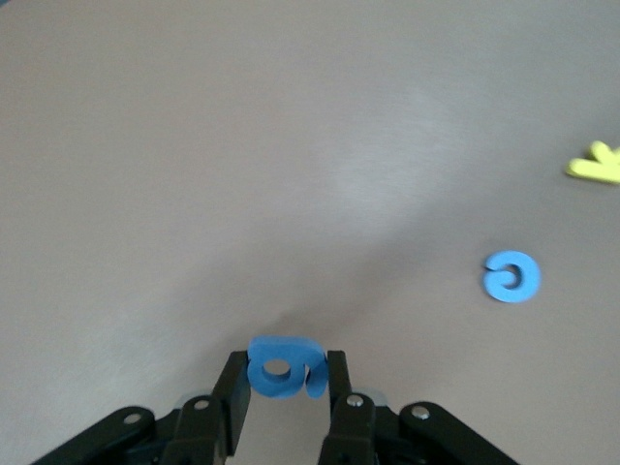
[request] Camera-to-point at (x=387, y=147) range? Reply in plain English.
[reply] Around 9.2 inches.
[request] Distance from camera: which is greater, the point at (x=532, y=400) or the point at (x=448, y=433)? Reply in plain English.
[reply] the point at (x=532, y=400)
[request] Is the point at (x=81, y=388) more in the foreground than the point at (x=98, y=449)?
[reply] No.
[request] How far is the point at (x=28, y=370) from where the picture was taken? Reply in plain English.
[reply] 10.2 inches.
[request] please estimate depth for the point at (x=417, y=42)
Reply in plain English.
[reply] It's about 9.0 inches away.
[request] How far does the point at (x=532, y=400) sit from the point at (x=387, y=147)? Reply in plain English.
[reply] I get 7.1 inches.
